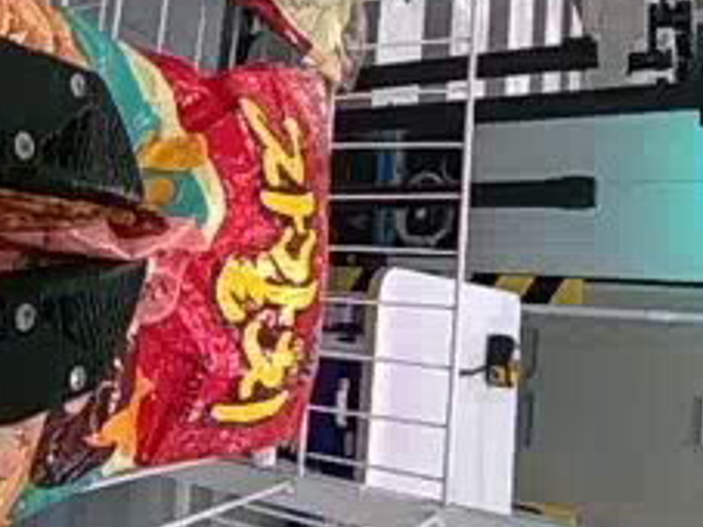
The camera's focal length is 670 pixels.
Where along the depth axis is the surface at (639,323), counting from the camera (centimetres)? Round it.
Approx. 178 centimetres.

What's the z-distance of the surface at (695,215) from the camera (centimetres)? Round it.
Approx. 175 centimetres.

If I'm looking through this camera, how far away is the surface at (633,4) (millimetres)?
Approx. 7233 millimetres.

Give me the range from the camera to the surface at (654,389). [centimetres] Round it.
Approx. 175 centimetres.

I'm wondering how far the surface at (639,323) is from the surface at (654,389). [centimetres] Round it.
Approx. 17 centimetres.

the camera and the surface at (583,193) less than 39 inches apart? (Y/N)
N.

